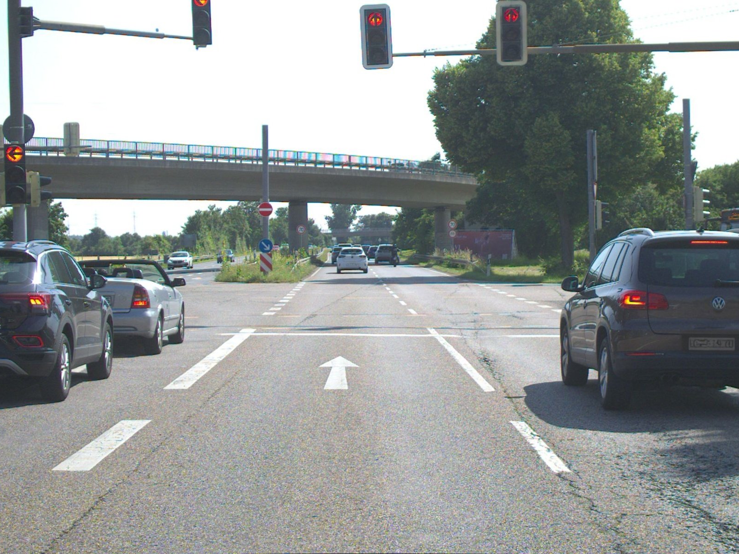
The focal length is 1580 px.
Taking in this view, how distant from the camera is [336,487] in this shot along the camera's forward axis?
32.5 feet

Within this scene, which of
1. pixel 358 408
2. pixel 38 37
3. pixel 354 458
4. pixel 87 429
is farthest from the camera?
pixel 38 37

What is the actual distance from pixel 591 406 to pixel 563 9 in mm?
61974

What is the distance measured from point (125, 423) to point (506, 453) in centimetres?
364

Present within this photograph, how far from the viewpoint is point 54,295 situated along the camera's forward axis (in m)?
14.8

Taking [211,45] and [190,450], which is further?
[211,45]

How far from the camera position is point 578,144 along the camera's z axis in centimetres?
7201

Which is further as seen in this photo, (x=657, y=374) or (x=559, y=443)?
(x=657, y=374)

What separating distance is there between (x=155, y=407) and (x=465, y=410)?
2.88 meters

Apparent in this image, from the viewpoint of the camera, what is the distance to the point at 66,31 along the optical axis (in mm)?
29999

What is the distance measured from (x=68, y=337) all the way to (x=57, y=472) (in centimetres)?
443

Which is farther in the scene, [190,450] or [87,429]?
[87,429]

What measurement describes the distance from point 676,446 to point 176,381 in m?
7.00

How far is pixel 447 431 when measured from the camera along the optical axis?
1295cm

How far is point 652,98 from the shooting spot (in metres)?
73.1

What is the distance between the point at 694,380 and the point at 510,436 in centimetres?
215

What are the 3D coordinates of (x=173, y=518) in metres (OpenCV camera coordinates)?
(-1.09, 1.33, 8.79)

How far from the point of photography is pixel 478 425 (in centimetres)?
1329

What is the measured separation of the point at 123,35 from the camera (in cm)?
3102

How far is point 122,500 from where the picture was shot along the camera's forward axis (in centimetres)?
945

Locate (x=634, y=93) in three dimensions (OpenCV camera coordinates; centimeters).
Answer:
(1220, -838, 7280)

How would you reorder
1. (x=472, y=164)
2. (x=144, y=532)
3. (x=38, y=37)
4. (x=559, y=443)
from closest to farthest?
(x=144, y=532) < (x=559, y=443) < (x=38, y=37) < (x=472, y=164)

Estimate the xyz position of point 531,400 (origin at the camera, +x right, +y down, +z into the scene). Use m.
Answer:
(1.60, 1.21, 15.67)
